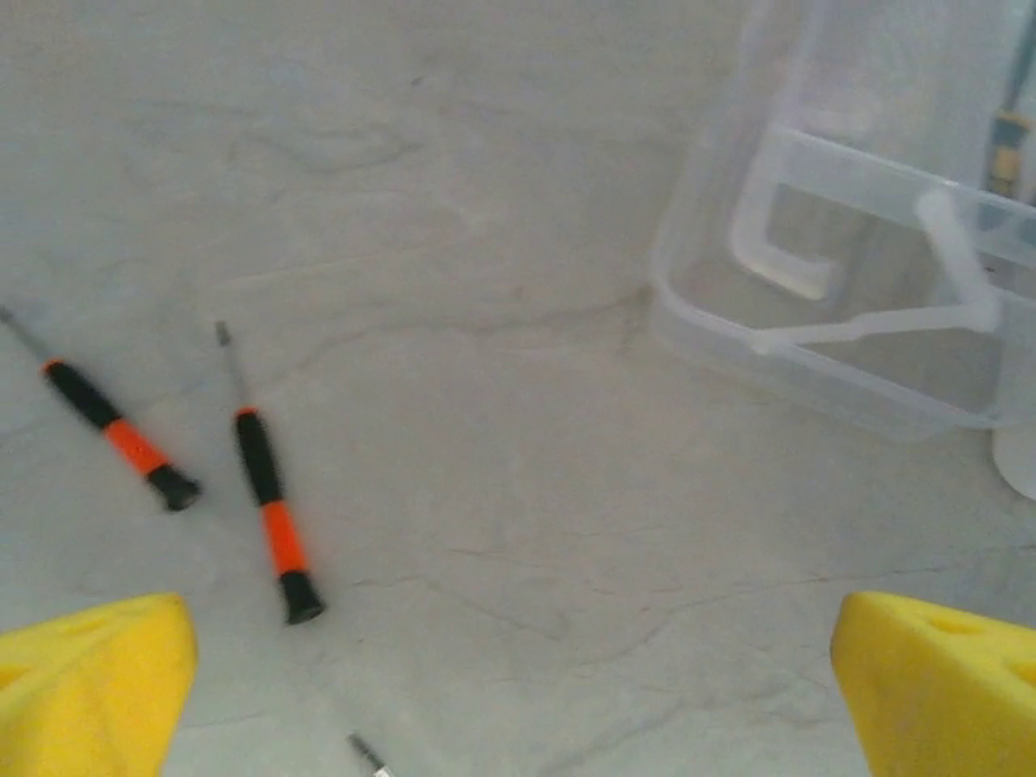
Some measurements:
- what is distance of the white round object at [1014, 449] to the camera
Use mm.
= 280
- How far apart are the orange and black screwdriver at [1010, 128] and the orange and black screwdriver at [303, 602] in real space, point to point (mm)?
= 336
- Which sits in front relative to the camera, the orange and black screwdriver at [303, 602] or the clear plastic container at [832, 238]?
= orange and black screwdriver
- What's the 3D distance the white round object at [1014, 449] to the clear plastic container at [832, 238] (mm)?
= 130
